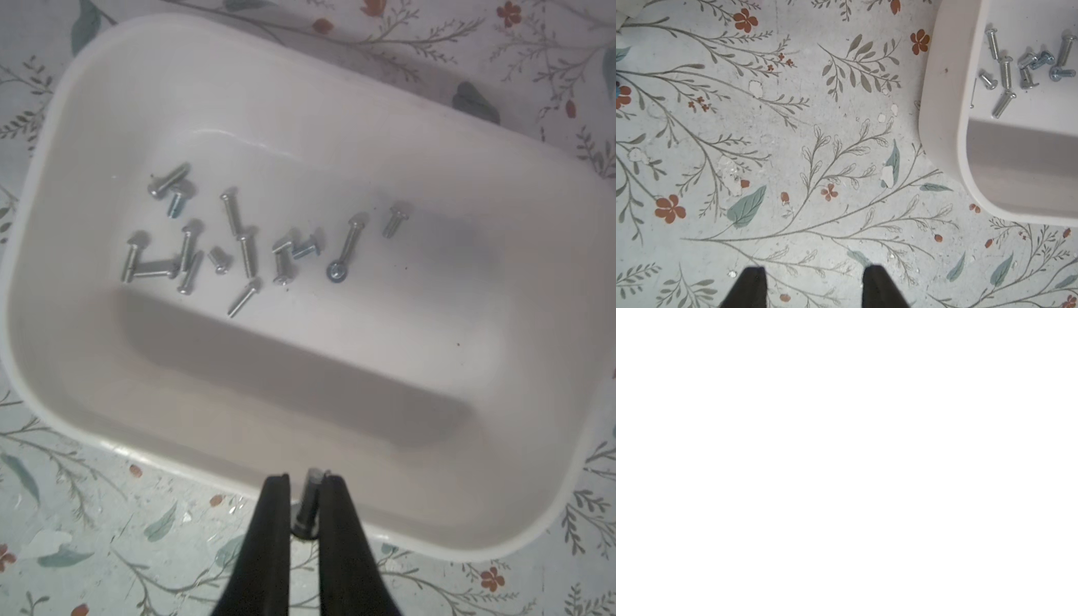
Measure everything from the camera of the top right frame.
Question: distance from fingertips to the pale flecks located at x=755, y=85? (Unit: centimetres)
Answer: 13.6 cm

